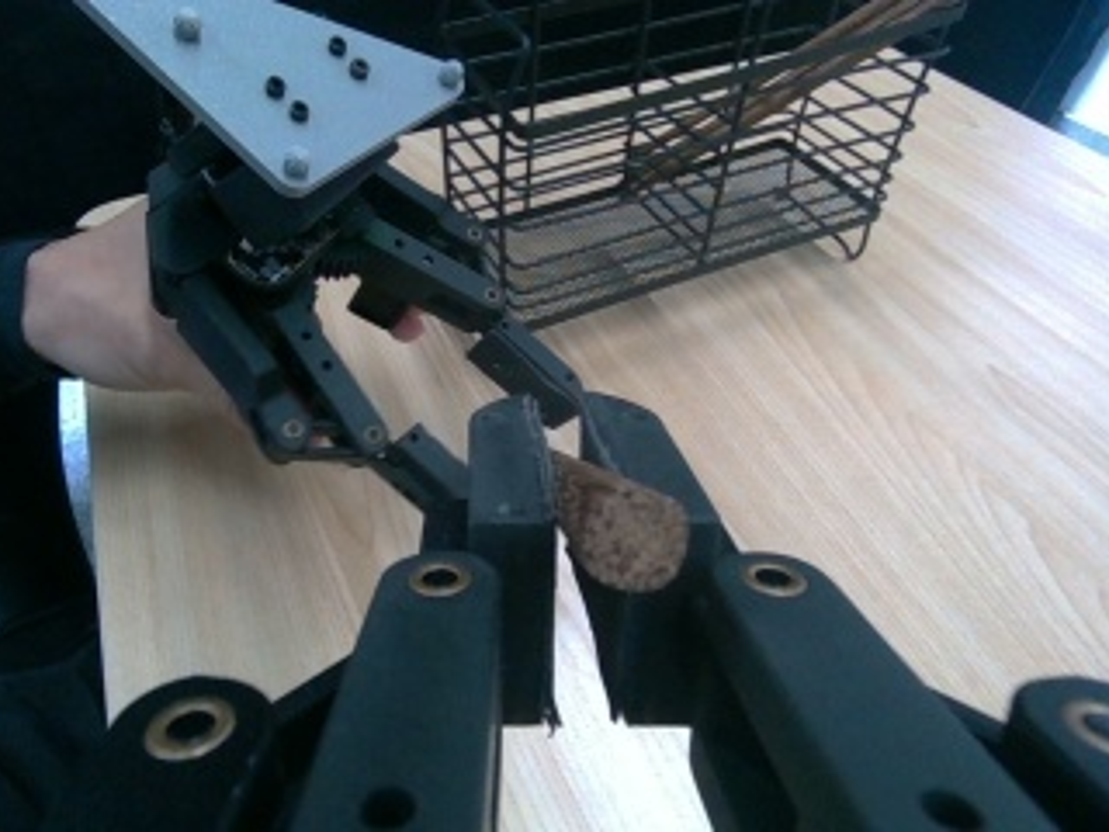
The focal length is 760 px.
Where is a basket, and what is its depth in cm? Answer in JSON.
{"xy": [674, 130], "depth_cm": 36.9}
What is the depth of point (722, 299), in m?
0.380
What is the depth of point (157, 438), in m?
0.330
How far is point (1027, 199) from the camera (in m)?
0.436
